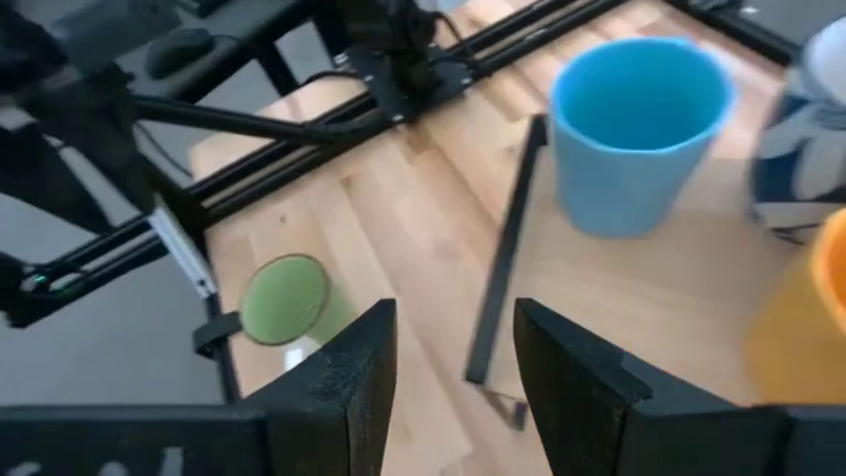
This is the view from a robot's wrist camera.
> If this photo were mirrored horizontally, would the blue mug at (641,97) appear to the left or right of the white patterned mug at (797,177)? Return JSON.
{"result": "right"}
> In a list sorted by decreasing x-coordinate, would an object exactly at the image centre come after or before the orange mug at (797,335)? Return JSON.
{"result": "after"}
> Which sideways direction, left or right, would bring the gripper nearer to the orange mug at (797,335) as the camera sees it? Return JSON.
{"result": "right"}
> Which direction in the camera image, left or right, would you advise sending the gripper so it ends up farther from the white patterned mug at (797,177)? Return JSON.
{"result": "left"}
